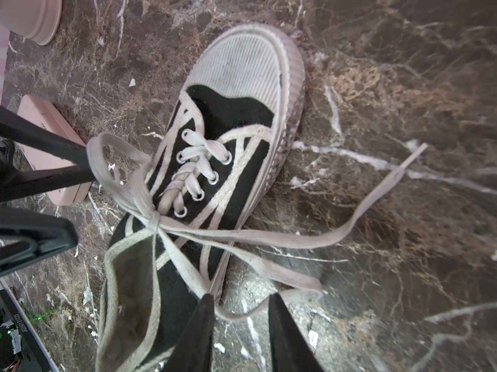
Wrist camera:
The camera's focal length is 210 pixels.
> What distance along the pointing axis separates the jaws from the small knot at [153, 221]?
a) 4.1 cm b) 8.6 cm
a
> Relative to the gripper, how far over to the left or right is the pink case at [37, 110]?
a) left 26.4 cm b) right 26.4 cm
a
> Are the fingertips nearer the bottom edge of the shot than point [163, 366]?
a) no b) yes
a
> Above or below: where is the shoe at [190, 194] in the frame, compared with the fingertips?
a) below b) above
b
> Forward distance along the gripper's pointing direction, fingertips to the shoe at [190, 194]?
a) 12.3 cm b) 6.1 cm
b
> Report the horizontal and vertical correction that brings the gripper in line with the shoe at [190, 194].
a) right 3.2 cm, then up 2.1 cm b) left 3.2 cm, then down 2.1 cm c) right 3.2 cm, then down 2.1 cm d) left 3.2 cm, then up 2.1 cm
d
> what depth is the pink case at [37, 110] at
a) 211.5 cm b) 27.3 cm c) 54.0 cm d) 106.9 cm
b
